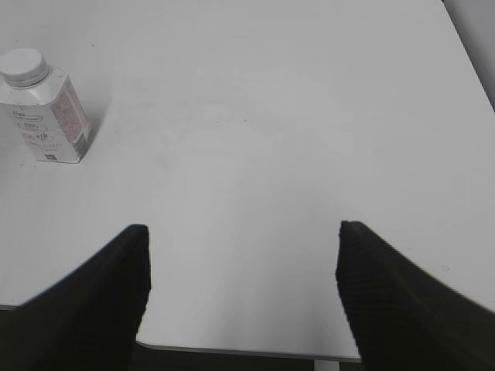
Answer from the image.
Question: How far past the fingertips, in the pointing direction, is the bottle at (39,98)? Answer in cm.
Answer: Close to 26.4 centimetres.

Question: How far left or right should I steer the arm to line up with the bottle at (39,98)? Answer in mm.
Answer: Around 190 millimetres left.

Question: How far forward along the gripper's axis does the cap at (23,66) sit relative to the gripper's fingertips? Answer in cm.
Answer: The cap at (23,66) is 26.6 centimetres ahead.

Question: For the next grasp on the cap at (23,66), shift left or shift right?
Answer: Left for the cap at (23,66).

